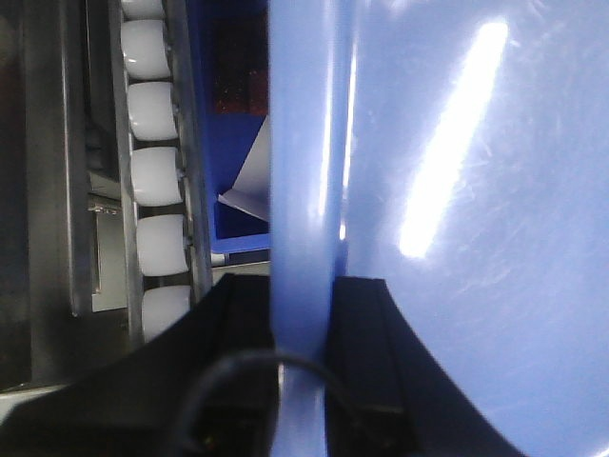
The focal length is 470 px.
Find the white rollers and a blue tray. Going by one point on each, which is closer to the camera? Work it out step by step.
White rollers: at (154, 175), depth ≈ 25.3 cm
Blue tray: at (476, 239), depth ≈ 15.1 cm
Compare the depths: 15.1 < 25.3
Answer: blue tray
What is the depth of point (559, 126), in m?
0.147
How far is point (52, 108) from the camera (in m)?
0.259
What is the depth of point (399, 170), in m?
0.140
